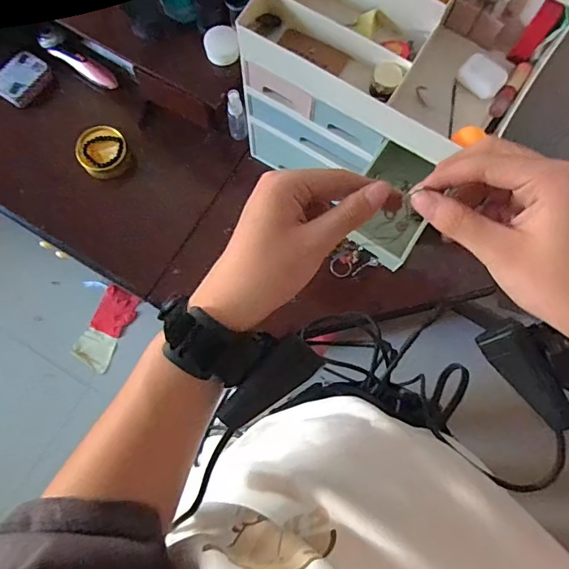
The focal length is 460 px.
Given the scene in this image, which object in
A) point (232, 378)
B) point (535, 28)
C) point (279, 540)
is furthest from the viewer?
point (535, 28)

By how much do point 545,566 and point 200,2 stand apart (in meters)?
0.783

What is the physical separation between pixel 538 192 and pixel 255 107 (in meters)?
0.495

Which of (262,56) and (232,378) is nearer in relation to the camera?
(232,378)

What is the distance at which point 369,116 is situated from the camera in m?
0.530

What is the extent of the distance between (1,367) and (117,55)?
1.421 m

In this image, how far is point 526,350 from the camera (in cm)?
27.9

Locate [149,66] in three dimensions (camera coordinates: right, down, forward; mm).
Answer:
(-221, -359, 754)

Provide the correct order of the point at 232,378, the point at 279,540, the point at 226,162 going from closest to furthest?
the point at 279,540 < the point at 232,378 < the point at 226,162

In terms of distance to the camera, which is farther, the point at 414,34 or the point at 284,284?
the point at 414,34

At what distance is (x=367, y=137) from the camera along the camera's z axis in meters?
0.568

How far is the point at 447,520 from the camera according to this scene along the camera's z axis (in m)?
0.268

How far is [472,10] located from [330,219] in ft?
1.394

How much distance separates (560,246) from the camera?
0.243m

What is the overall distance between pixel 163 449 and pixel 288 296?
0.119 meters

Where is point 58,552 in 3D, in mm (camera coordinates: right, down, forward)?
(-110, 131, 224)

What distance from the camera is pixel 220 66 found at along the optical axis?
2.403ft

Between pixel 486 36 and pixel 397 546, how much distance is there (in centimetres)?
55.7

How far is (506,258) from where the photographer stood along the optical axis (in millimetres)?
257

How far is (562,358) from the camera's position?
0.895 ft

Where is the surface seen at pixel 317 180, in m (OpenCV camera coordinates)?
(0.020, -0.064, 0.283)

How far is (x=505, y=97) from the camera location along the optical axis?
1.731ft
